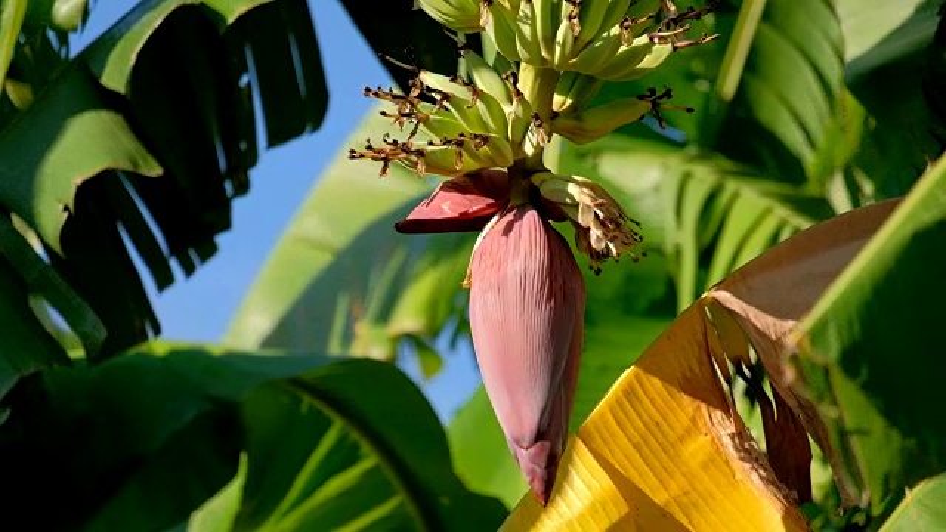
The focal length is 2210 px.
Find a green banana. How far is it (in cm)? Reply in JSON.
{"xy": [600, 118], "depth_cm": 162.9}
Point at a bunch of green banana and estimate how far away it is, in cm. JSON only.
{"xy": [456, 121], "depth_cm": 160.2}
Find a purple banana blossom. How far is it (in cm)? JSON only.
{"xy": [516, 314], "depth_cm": 148.0}
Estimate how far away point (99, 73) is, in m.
2.37
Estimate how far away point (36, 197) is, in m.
2.28
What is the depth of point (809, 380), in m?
1.55
